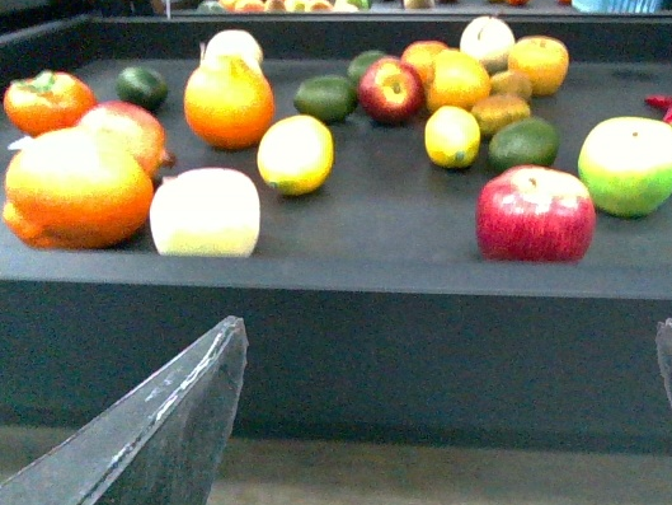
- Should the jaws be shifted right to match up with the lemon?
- yes
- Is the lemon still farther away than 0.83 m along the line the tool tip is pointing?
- no
